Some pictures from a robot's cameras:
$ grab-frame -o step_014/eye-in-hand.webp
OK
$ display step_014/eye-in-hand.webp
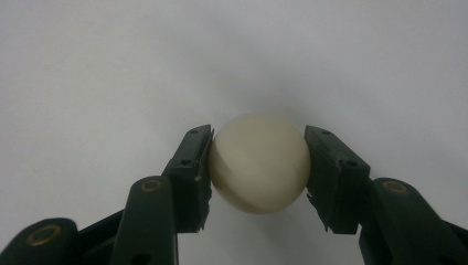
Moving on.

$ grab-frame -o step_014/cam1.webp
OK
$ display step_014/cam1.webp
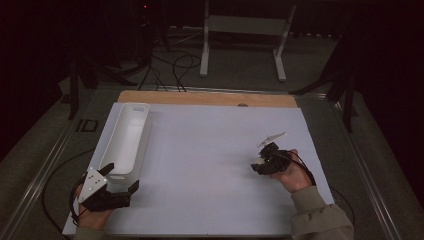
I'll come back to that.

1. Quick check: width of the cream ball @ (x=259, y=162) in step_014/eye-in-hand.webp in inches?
about 1.5 inches
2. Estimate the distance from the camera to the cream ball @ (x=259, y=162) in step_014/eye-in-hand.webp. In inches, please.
about 3.3 inches
